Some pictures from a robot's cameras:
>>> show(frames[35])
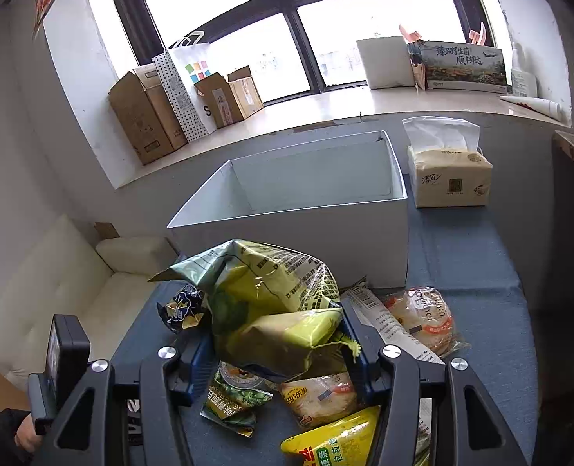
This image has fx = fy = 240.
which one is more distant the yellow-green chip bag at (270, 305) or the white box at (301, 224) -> The white box, by depth.
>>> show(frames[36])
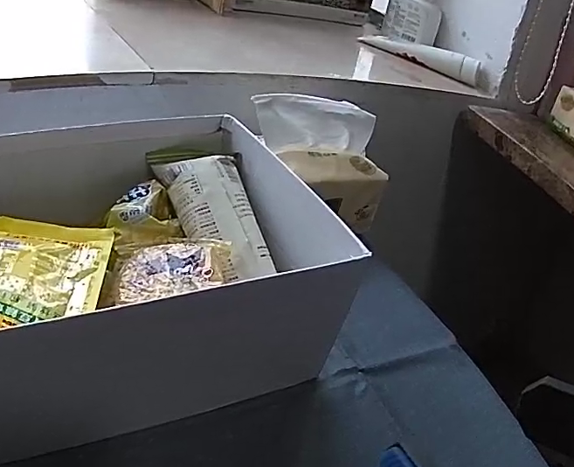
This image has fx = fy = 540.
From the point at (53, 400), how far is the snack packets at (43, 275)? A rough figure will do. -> About 9 centimeters apart.
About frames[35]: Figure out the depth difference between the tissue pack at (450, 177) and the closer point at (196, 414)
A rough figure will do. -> About 10 centimeters further away.
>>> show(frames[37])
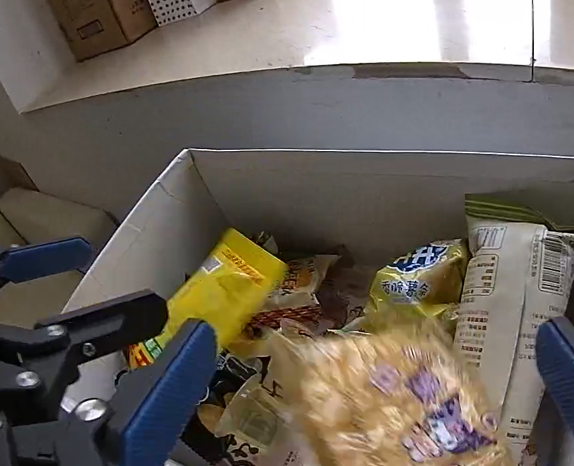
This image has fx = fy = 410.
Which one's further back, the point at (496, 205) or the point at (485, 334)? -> The point at (496, 205) is the more distant one.
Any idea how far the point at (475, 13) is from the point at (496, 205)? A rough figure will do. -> The distance is about 23 centimeters.
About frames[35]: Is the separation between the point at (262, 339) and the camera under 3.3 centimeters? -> No
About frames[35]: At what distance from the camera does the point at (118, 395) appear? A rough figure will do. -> The depth is 5 centimeters.
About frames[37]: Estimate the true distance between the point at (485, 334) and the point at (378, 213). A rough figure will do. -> Roughly 12 centimeters in a straight line.
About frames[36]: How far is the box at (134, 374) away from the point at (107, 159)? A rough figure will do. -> Estimated: 21 centimeters.
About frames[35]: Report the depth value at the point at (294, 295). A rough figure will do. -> The point at (294, 295) sits about 9 centimeters away.
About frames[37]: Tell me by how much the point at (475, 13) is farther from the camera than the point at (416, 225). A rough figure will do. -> Depth difference is 6 centimeters.
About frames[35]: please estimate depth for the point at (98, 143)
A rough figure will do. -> The depth is 69 centimeters.
